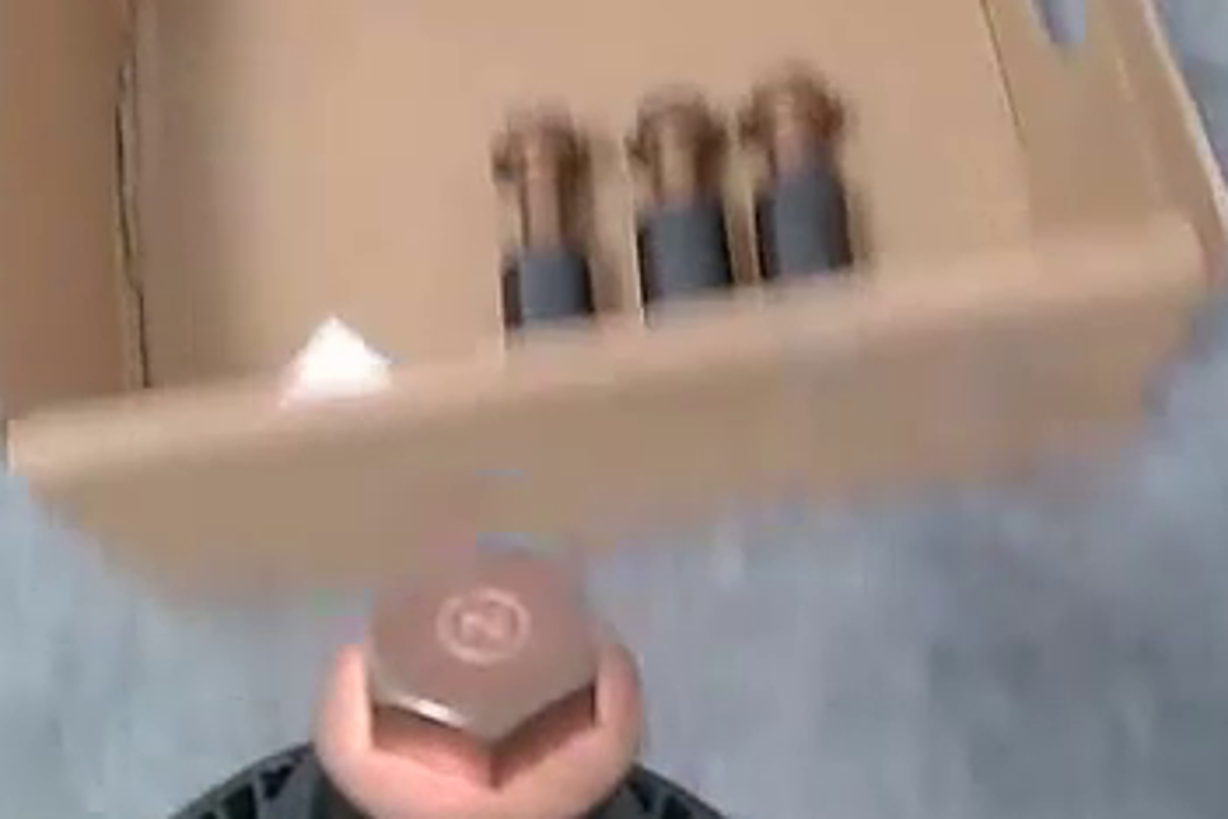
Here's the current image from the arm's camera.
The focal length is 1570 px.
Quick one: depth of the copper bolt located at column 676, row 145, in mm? 312 mm
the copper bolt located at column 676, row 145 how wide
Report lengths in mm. 17 mm
